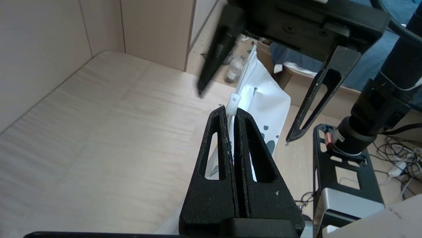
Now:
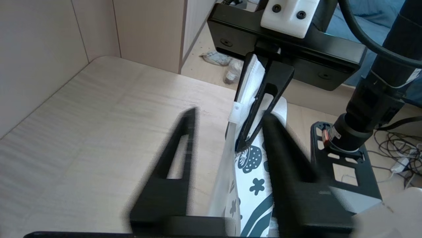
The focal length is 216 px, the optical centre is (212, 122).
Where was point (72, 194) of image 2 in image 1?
[74, 193]
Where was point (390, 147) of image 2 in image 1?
[388, 150]
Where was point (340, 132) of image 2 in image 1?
[343, 135]
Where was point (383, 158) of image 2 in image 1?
[381, 162]
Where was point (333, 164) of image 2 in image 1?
[336, 167]
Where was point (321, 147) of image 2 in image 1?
[324, 150]
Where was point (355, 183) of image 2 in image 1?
[357, 187]
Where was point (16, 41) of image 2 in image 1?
[19, 32]
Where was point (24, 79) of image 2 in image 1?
[26, 72]
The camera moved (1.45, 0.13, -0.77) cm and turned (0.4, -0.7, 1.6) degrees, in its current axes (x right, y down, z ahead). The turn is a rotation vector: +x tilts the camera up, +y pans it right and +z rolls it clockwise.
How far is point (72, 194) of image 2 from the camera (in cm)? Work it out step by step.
Same point in image 1: (74, 193)
Lens distortion: small
Corrected for the turn = (74, 193) rotated by (-0.4, 0.7, -1.6) degrees = (79, 198)
Disparity in x = 79 - 72 = 7 px, too small to triangulate
Depth by eye ≈ 25.1 cm
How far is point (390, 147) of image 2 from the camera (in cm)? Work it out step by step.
Same point in image 1: (388, 150)
Lens distortion: small
Corrected for the turn = (388, 150) rotated by (-0.4, 0.7, -1.6) degrees = (393, 147)
Disparity in x = 393 - 390 = 3 px, too small to triangulate
Depth by eye ≈ 146.5 cm
